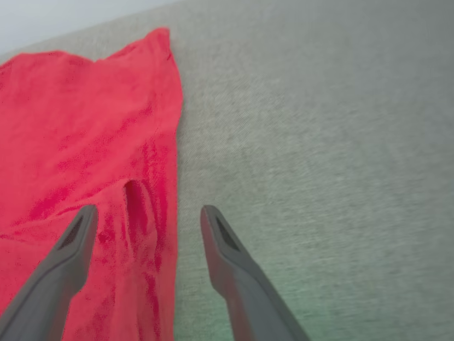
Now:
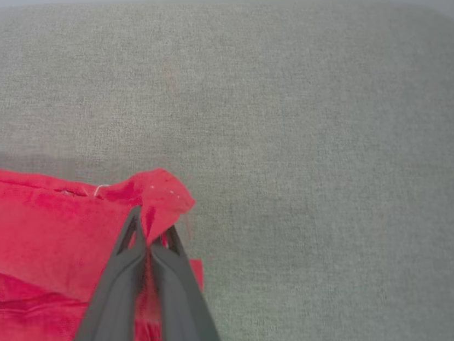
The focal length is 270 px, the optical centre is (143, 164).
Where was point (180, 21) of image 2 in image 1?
[157, 13]
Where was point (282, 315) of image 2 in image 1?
[357, 279]
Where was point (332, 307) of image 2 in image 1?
[432, 255]
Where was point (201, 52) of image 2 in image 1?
[181, 29]
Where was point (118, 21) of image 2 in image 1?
[99, 29]
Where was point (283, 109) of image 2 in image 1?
[281, 50]
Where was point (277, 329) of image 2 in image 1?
[356, 303]
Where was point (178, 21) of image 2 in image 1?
[155, 14]
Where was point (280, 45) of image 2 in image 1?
[263, 3]
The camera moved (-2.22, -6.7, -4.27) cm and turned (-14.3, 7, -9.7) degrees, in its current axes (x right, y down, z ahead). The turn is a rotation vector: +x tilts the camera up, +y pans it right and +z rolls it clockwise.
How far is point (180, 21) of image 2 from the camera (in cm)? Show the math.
Same point in image 1: (157, 13)
Lens distortion: small
Corrected for the turn = (157, 13) rotated by (14.3, -7, 9.7) degrees = (160, -88)
Disparity in y = -88 - 21 = -109 px
Pixels from centre = -88 - 164 = -252 px
Depth = (focal length × move down - pixels from centre × move ahead) / disparity = (270 × (-6.7) - (-252) × (-4.27)) / (-109) = (-1809 - 1076.04) / (-109) = -2885.04 / (-109) = 26.5 cm
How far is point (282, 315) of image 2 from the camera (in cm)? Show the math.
Same point in image 1: (357, 279)
Lens distortion: too large to triangulate
Depth ≈ 17.4 cm
